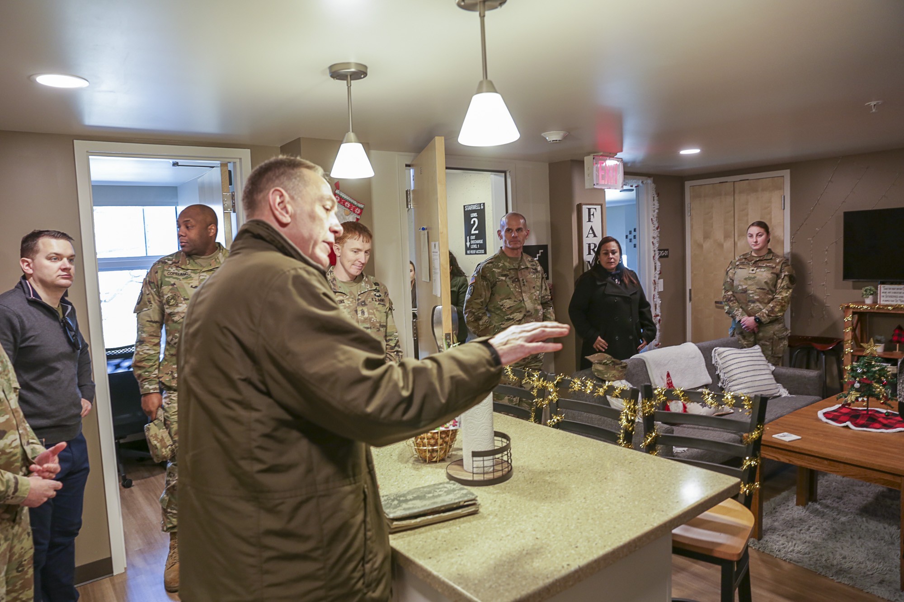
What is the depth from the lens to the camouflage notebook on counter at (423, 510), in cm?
132.8
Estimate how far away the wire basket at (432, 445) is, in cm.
170.3
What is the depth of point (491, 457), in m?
1.533
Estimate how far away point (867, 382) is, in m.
3.072
